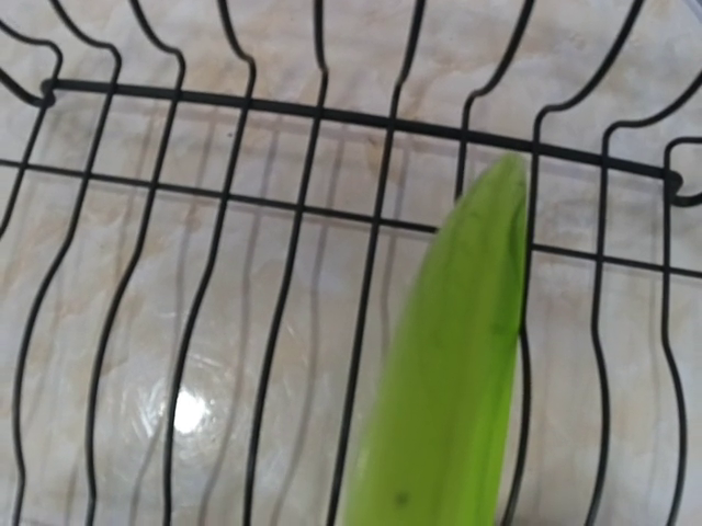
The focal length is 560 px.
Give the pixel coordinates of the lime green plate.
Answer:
(449, 382)

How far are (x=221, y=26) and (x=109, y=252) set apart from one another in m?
0.108

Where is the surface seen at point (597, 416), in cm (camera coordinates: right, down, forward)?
(9.5, 5.8, 19.6)

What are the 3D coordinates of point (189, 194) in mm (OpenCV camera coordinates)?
(-61, -27, 213)

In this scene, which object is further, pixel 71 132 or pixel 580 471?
pixel 71 132

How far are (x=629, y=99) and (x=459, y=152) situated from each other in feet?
0.277

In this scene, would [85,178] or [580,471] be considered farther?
[85,178]

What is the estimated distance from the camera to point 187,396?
0.197m

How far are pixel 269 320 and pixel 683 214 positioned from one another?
0.575ft

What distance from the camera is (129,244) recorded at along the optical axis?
209 millimetres

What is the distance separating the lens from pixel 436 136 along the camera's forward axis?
219mm

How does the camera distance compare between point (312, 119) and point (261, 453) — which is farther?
point (312, 119)

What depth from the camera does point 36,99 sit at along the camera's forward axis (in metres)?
0.223

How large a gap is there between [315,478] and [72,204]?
143mm

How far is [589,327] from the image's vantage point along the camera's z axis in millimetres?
204

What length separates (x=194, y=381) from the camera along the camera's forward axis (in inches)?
7.81

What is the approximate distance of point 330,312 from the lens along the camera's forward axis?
0.204 m

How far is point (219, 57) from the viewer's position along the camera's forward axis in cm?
22.7
